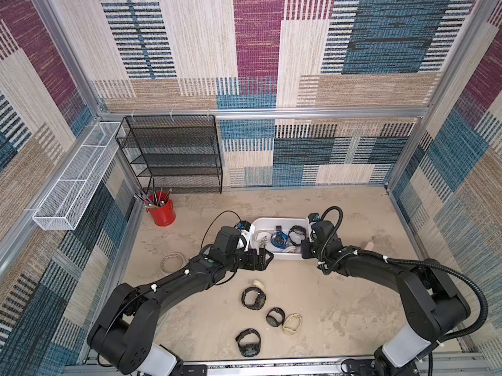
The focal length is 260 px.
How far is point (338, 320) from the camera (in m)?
0.85
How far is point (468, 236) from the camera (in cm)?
81.8
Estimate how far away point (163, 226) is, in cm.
110.4
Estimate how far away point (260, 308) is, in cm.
87.1
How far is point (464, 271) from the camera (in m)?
0.84
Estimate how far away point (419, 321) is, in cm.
48.5
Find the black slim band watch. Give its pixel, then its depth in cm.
(275, 316), 86.6 cm
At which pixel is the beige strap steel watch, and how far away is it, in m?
(257, 283), 0.886 m
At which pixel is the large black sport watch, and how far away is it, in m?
(260, 301), 0.856 m
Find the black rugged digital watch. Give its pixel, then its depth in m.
(296, 229), 1.024 m
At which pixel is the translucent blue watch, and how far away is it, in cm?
(281, 240), 103.7 cm
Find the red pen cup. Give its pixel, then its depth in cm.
(161, 207), 101.7 cm
